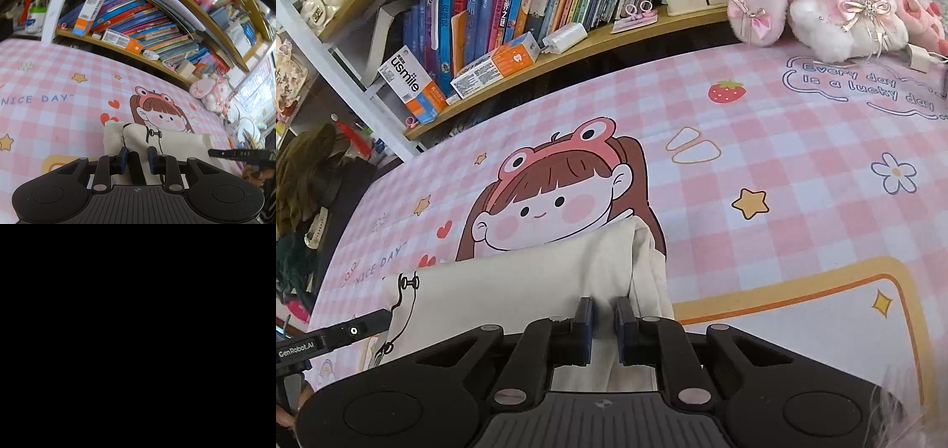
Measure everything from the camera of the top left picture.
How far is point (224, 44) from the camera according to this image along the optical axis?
45.4cm

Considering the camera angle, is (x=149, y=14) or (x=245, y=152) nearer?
(x=245, y=152)

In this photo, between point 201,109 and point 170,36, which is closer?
point 170,36

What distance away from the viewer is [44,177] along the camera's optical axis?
0.056 m

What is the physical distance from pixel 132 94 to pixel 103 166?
0.241 metres

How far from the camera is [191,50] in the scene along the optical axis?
1.580 feet

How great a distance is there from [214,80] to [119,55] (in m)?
0.427

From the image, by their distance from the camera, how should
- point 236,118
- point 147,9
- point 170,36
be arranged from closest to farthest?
point 147,9
point 170,36
point 236,118

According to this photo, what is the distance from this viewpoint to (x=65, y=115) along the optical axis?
0.583ft

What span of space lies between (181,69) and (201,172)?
53.4 cm

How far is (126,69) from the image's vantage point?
0.382 m

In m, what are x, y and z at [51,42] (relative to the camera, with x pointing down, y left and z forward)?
(-0.245, 0.277, 0.288)

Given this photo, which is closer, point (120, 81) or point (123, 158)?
point (123, 158)

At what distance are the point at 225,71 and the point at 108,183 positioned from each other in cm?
79.7

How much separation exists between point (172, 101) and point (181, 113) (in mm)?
51

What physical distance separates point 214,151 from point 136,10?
485mm

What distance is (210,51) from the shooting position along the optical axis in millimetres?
495

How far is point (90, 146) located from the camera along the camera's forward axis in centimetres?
17.0

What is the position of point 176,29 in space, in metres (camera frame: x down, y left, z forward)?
(-0.366, -0.155, 0.413)

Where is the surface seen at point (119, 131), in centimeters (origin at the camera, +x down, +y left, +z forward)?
(1.6, 2.5, 16.7)

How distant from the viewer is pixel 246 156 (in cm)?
18.3

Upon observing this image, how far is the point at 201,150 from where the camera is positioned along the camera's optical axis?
234 mm

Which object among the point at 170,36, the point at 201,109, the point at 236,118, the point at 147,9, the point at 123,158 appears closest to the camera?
the point at 123,158
